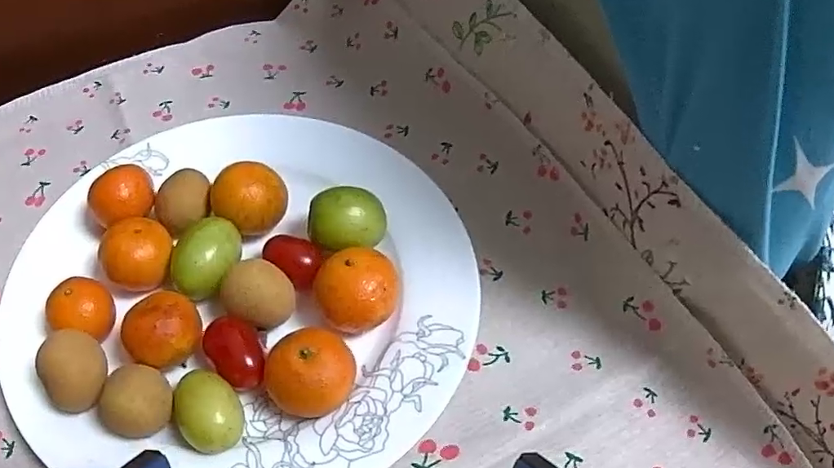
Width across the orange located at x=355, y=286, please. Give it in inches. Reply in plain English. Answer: Roughly 1.3 inches.
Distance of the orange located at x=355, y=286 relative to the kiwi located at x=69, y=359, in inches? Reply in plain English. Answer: 4.2 inches or so.
